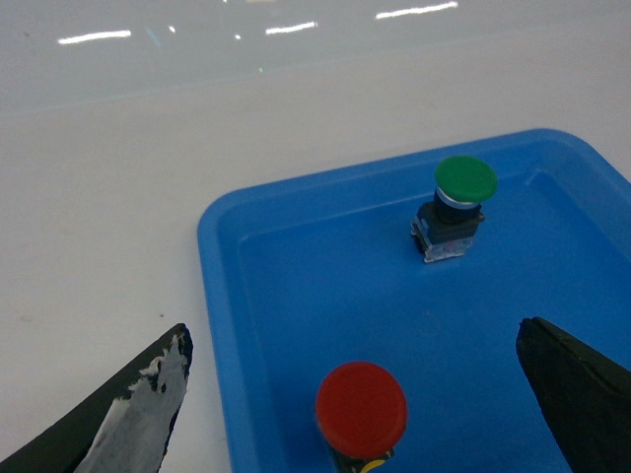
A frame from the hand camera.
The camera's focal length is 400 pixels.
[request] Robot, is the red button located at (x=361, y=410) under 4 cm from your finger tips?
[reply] No
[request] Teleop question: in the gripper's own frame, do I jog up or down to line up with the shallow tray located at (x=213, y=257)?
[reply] Down
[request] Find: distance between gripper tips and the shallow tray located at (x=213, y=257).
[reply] 17.7 cm
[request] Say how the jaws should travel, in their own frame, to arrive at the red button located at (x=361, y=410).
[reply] Right: 0.6 cm, down: 6.8 cm and forward: 3.1 cm
